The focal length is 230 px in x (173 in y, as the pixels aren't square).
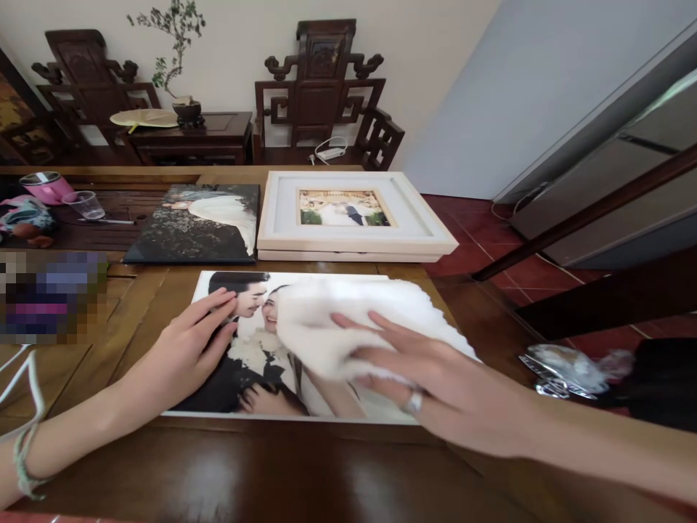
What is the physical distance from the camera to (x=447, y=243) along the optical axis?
368mm

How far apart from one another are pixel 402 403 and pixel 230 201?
0.451m

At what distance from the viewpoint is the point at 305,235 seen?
32.6 centimetres

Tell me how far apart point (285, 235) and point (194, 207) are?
22.6 cm

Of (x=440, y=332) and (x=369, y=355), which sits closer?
(x=369, y=355)

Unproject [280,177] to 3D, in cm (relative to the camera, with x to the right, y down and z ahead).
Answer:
(-12.6, -21.3, 43.2)

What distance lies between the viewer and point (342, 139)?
1244 mm

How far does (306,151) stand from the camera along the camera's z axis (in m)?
1.195

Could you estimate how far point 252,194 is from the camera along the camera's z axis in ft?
1.471

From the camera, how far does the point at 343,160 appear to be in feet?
4.108

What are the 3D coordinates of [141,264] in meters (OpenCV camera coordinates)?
(-0.310, 0.005, 0.275)

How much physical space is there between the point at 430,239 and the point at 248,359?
30.2 centimetres

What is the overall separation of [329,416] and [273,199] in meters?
0.372

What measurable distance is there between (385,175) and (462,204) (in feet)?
6.911

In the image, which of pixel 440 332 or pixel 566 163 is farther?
pixel 566 163

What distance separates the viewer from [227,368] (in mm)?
197

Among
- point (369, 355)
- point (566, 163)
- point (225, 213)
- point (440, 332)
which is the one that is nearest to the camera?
point (369, 355)

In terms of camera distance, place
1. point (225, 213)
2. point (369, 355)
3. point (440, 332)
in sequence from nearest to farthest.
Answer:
point (369, 355), point (440, 332), point (225, 213)

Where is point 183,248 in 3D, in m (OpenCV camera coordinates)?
(-0.242, -0.028, 0.292)

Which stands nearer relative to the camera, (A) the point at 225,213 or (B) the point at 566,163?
(A) the point at 225,213

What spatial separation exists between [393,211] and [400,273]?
0.440ft

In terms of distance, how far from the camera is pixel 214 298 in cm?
22.0

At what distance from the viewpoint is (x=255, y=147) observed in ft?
2.757
